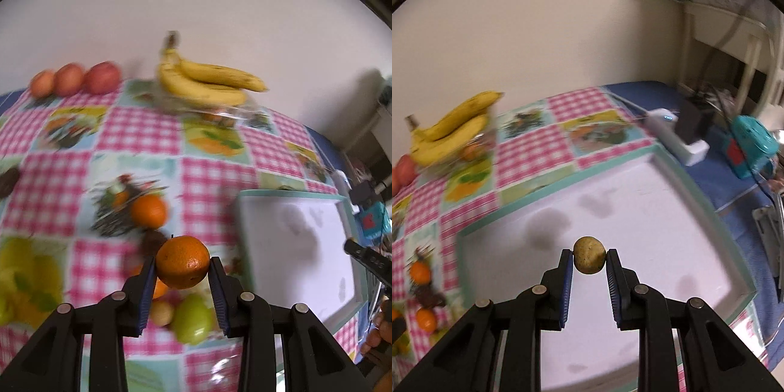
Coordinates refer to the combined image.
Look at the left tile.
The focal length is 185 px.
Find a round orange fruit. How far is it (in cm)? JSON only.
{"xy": [182, 261], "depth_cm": 9.9}
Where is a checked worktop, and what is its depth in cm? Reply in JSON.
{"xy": [135, 133], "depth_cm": 26.2}
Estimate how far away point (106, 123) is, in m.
0.261
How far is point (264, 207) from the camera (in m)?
0.252
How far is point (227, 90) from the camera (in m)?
0.269
